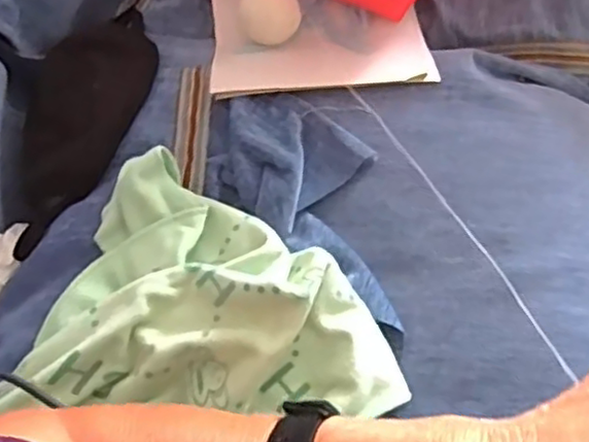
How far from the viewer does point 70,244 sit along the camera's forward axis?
1.779 ft

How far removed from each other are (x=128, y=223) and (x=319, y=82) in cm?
18.9

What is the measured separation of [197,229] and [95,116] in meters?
0.142

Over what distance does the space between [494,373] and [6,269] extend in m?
0.379

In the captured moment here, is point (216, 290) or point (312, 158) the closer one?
point (216, 290)

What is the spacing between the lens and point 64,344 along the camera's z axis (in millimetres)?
483

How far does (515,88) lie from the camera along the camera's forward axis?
569mm

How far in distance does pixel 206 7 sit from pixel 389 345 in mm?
375

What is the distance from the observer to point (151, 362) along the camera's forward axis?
462mm

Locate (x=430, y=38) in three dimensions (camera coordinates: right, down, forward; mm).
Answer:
(130, -174, 616)

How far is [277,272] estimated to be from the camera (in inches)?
18.50

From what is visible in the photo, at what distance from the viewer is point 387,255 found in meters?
0.507

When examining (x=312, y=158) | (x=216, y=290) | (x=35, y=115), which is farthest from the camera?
(x=35, y=115)

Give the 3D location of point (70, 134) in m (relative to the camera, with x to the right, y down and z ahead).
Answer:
(-0.179, -0.073, 0.569)

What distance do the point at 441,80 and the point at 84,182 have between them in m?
0.303

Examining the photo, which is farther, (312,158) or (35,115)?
(35,115)

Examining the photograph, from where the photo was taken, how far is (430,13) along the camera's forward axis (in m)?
0.626

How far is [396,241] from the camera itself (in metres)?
0.509

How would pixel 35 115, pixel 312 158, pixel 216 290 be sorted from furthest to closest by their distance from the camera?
pixel 35 115 > pixel 312 158 > pixel 216 290

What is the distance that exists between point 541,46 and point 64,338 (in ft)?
1.514

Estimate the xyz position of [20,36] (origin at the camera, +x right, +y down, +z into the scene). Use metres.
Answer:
(-0.244, -0.168, 0.621)

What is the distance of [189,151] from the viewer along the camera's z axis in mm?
559
